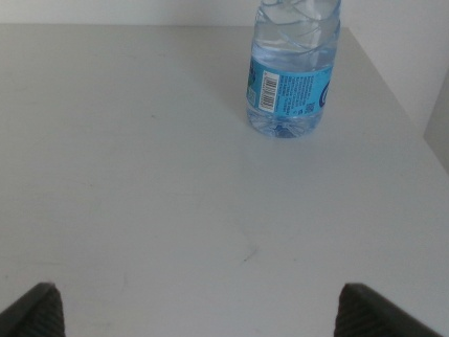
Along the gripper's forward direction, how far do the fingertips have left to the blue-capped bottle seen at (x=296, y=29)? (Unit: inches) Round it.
I'd say 10 in.
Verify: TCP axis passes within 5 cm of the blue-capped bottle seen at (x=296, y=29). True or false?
false
